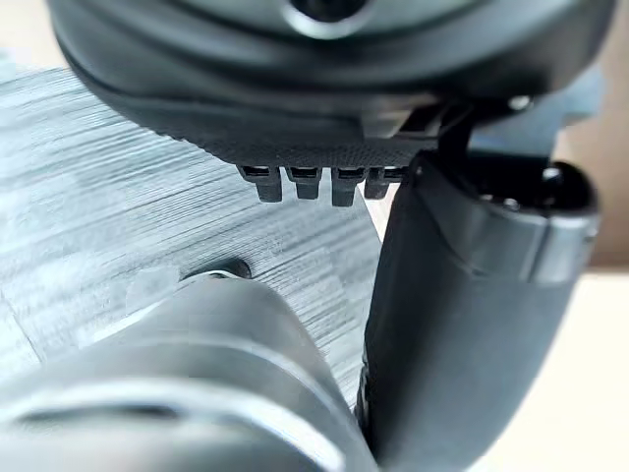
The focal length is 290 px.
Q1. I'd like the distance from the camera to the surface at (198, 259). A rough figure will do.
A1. Roughly 52 centimetres from the viewpoint.

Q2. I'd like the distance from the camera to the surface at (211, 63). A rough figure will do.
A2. Roughly 4 centimetres.

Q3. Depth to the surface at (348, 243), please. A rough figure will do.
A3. Roughly 62 centimetres.

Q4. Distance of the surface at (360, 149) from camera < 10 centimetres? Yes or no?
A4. yes

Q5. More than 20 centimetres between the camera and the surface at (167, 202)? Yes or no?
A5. yes

